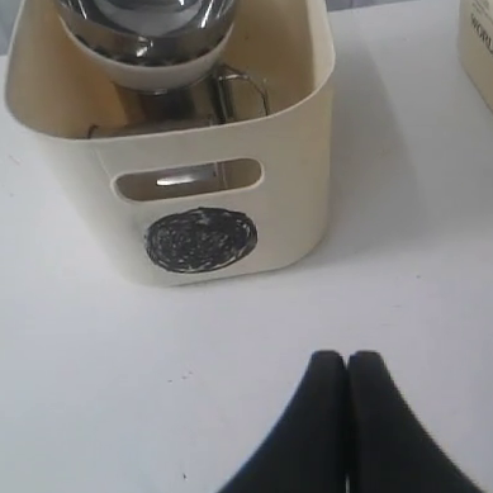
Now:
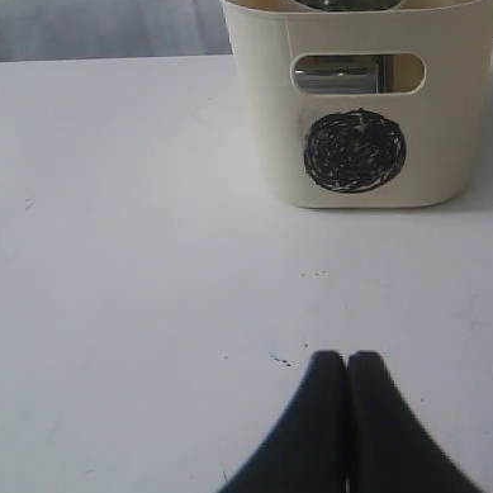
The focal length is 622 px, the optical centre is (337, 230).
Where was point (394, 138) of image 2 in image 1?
[242, 224]
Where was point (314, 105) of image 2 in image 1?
[147, 211]
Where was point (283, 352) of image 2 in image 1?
[161, 492]
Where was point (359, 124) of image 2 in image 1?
[201, 219]
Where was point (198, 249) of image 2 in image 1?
[48, 365]
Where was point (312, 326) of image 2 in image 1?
[187, 454]
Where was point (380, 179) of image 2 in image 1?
[235, 256]
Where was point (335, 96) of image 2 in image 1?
[168, 200]
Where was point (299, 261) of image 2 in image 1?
[163, 364]
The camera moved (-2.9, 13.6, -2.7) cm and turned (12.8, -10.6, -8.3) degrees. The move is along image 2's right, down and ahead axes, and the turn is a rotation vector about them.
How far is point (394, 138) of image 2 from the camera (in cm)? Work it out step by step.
Same point in image 1: (242, 224)
Lens distortion: small
Corrected for the turn = (242, 224) rotated by (-12.8, 10.6, 8.3) degrees = (349, 359)
Disparity in y = 359 - 138 = 221 px
Pixels from centre = 359 - 230 = 129 px
Depth = (focal length * move down - pixels from centre * move ahead) / disparity = (622 * 13.6 - 129 * (-2.7)) / 221 = (8459.2 - (-348.3)) / 221 = 8807.5 / 221 = 39.9 cm
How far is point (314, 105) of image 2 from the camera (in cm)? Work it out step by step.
Same point in image 1: (147, 211)
Lens distortion: small
Corrected for the turn = (147, 211) rotated by (-12.8, 10.6, 8.3) degrees = (260, 331)
Disparity in y = 331 - 105 = 226 px
Pixels from centre = 331 - 230 = 101 px
Depth = (focal length * move down - pixels from centre * move ahead) / disparity = (622 * 13.6 - 101 * (-2.7)) / 226 = (8459.2 - (-272.7)) / 226 = 8731.9 / 226 = 38.6 cm
